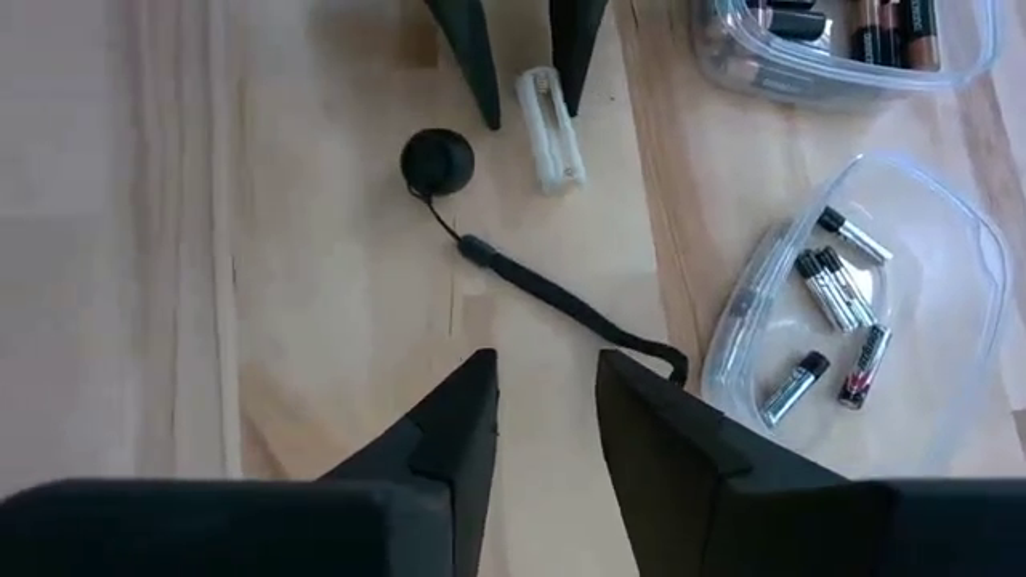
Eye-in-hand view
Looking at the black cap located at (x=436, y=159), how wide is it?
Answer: 0.029 meters
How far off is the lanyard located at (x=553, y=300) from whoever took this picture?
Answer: 0.229 meters
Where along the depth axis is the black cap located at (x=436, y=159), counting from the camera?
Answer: 0.209 meters
